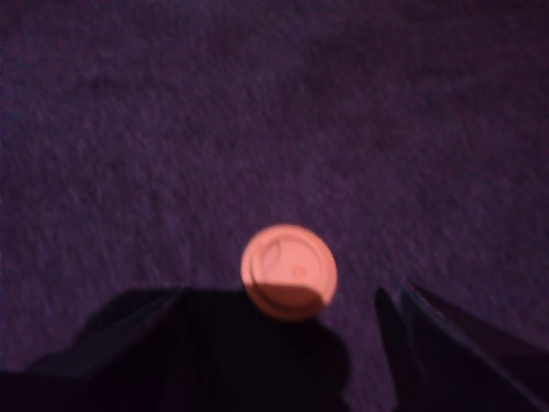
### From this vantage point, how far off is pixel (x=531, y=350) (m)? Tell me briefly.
From the viewpoint of this photo, pixel (x=531, y=350) is 0.081 m away.

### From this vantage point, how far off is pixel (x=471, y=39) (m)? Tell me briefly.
From the viewpoint of this photo, pixel (x=471, y=39) is 0.240 m away.

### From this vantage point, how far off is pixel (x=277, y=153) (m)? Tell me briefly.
From the viewpoint of this photo, pixel (x=277, y=153) is 0.176 m away.

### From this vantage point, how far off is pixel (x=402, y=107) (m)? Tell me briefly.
From the viewpoint of this photo, pixel (x=402, y=107) is 0.204 m away.

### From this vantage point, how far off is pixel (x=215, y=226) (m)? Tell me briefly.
From the viewpoint of this photo, pixel (x=215, y=226) is 0.154 m away.

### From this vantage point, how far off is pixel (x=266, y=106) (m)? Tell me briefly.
From the viewpoint of this photo, pixel (x=266, y=106) is 0.189 m away.

